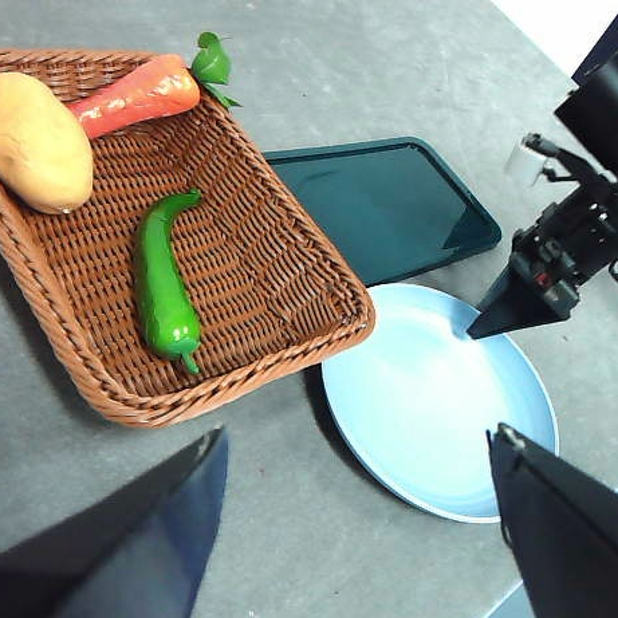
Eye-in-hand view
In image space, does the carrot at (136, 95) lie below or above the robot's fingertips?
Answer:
The carrot at (136, 95) appears above the robot's fingertips in the 2D image.
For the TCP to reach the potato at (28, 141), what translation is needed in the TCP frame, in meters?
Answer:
The hand-frame displacement from the fingertips to the potato at (28, 141) is 0.195 m to the left, 0.046 m up and 0.259 m forward.
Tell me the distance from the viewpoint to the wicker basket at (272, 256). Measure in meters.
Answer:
The camera sees the wicker basket at (272, 256) at a depth of 0.440 m.
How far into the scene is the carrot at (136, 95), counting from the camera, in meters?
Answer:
The camera's distance to the carrot at (136, 95) comes out to 0.438 m.
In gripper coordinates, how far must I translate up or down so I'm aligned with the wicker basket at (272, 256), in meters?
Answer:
The up/down move of the end effector in its own frame that lines it up with the wicker basket at (272, 256) is 0.038 m down.
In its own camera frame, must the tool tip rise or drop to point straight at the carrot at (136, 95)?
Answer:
Aiming the end effector at the carrot at (136, 95) requires, in the camera image, a move up.
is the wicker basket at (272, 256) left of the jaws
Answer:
yes
